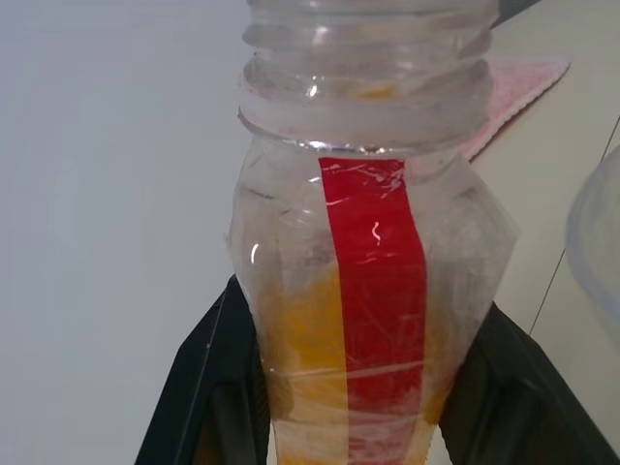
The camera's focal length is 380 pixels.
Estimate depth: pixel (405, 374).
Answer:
Pixel (405, 374) sits about 6 centimeters away.
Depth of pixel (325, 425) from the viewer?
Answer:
Its depth is about 7 centimeters.
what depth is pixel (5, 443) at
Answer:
I'd estimate 42 centimeters.
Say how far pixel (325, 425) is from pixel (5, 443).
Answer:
Looks like 54 centimeters.
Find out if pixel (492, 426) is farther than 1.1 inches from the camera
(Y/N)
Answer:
Y.
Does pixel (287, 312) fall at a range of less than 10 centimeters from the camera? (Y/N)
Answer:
Y.
